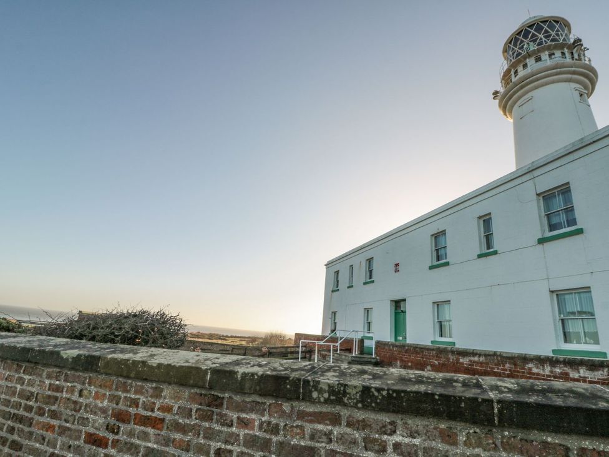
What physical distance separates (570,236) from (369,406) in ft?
31.7

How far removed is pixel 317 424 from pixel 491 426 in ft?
3.23

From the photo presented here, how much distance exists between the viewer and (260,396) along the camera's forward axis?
2.08 m

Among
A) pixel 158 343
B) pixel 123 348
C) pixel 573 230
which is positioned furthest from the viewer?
pixel 573 230

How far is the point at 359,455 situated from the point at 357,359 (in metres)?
11.1

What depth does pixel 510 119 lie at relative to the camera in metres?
18.2

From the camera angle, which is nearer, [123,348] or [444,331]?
[123,348]

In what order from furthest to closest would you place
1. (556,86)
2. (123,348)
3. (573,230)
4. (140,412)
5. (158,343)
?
(556,86)
(573,230)
(158,343)
(123,348)
(140,412)

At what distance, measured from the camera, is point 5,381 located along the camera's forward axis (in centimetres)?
292

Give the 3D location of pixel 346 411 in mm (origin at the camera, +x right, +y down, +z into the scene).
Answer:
(260, 1125, 1928)

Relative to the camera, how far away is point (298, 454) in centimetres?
193

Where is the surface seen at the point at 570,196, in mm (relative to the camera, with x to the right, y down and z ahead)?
(7675, -929, 9039)

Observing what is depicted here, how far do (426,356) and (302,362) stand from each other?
9.14 m

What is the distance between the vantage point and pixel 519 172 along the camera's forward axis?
10.3 metres

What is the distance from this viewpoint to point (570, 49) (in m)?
15.7

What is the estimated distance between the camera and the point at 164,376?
227cm

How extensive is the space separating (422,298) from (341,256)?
9299mm

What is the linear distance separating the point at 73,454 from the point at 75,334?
291cm

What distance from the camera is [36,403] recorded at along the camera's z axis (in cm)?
267

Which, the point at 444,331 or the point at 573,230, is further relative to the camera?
the point at 444,331

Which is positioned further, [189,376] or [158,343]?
[158,343]

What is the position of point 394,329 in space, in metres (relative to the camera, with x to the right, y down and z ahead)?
(4.37, 4.89, 15.16)

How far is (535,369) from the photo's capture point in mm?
7320
